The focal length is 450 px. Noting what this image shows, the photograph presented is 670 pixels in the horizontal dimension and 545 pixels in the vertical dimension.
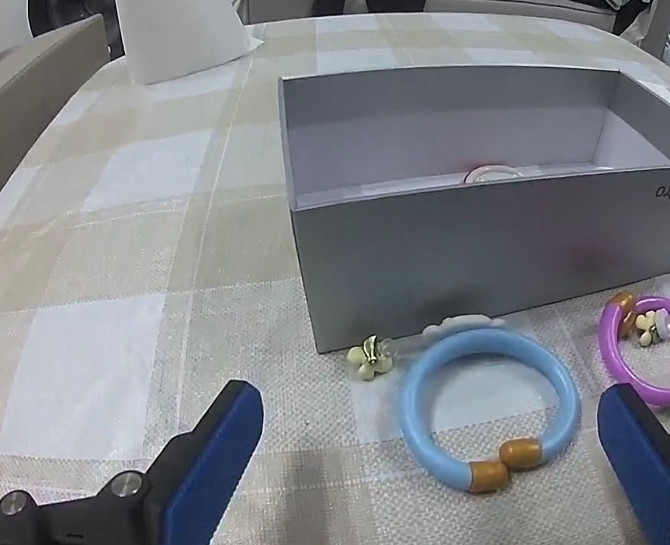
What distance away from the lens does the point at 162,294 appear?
18.7cm

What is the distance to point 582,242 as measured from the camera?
0.143 metres

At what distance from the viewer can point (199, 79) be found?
1.205ft

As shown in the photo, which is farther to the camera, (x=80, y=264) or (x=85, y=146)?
(x=85, y=146)

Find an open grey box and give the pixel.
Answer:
(501, 239)

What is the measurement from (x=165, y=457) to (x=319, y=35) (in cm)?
45.8

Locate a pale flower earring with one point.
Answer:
(372, 357)

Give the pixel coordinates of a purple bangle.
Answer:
(656, 398)

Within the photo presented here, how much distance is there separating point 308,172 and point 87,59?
47.5 cm

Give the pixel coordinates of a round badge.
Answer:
(490, 173)

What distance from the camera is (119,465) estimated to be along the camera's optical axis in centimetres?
13.3

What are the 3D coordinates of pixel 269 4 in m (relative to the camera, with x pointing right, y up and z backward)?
(-0.195, 0.664, -0.992)

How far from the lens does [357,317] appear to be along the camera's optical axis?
0.485ft

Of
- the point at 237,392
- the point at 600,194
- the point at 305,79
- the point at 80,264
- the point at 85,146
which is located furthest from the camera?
the point at 85,146

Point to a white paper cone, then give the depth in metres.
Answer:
[177,15], 0.342 metres

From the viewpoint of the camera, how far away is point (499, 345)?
0.144 m

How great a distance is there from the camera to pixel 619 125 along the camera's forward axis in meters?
0.204

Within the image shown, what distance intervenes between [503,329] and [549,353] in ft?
0.060

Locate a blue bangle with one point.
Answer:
(564, 394)

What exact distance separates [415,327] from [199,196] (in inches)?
5.57

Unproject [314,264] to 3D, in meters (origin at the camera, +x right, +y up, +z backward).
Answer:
(-0.006, 0.002, -0.128)

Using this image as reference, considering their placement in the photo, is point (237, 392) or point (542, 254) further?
point (542, 254)

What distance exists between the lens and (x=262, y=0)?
0.984m
